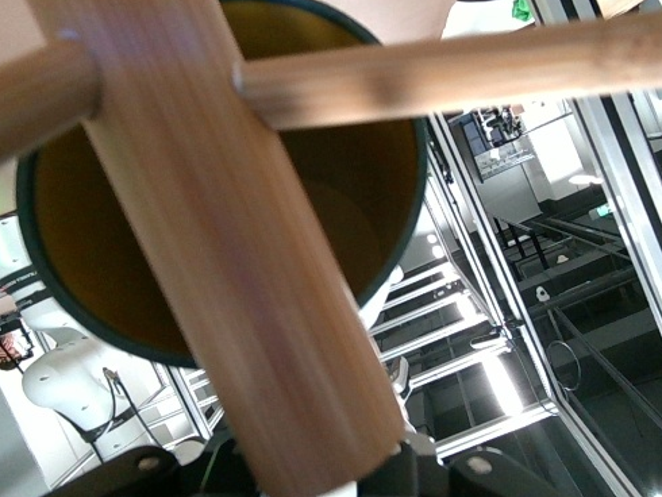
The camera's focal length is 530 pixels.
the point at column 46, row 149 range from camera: 10.8 centimeters
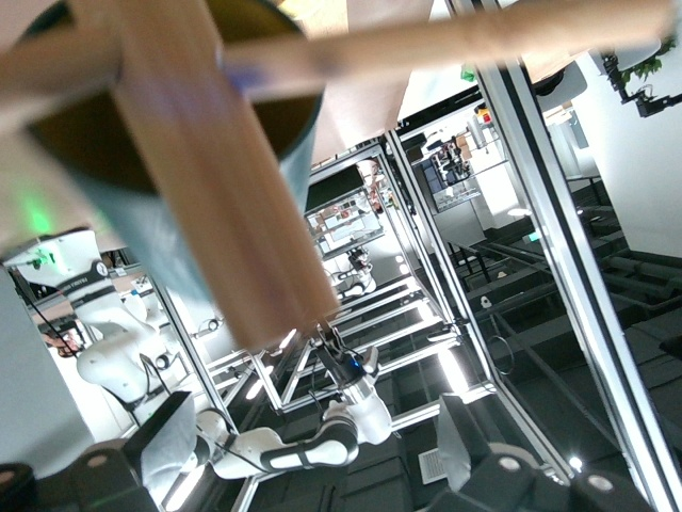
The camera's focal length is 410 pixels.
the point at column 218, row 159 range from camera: 7.7 centimeters
